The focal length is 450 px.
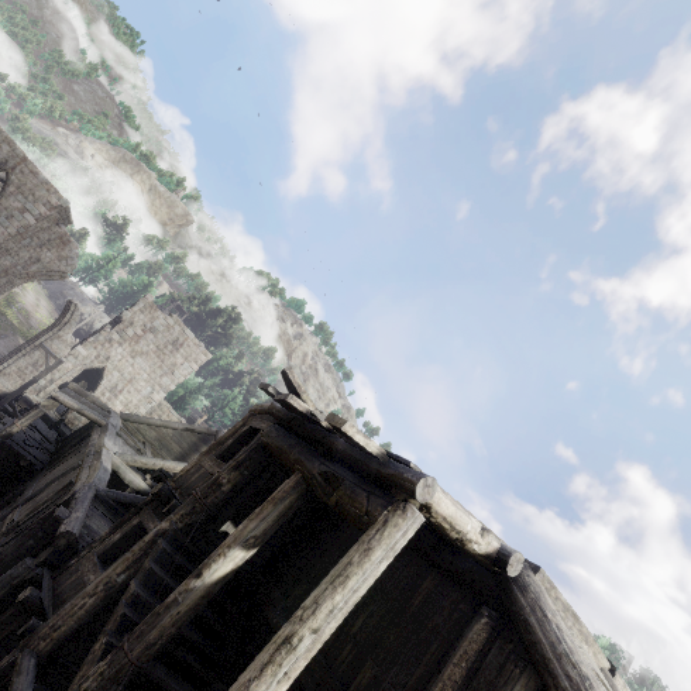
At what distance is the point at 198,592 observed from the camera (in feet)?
20.2

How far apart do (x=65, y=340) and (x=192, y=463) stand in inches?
962

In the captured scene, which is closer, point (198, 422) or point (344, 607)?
point (344, 607)

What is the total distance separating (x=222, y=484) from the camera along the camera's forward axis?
335 inches

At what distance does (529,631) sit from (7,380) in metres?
32.7

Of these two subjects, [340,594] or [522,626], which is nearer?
[340,594]

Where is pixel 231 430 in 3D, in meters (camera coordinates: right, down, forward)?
(-2.68, 2.06, 10.85)

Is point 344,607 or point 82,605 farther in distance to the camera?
point 82,605

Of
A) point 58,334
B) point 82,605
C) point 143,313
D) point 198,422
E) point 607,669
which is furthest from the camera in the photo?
point 198,422

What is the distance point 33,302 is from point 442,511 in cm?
6285

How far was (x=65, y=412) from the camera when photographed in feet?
98.9

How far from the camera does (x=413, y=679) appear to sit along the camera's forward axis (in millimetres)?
5656

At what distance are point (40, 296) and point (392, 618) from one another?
70.9 metres

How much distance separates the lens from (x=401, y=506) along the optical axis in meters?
5.14

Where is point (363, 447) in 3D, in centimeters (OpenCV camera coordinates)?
(23, 130, 566)

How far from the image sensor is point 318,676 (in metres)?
6.42

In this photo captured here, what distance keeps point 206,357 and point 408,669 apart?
3063 centimetres

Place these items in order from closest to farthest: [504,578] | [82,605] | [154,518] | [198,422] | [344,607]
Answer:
[344,607]
[504,578]
[82,605]
[154,518]
[198,422]

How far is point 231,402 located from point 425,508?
77.5m

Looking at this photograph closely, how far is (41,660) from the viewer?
286 inches

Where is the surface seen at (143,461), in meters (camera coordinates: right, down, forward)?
(-7.41, 4.33, 16.95)

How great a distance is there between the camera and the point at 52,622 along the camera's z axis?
7.45m

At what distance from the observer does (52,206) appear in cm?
2906
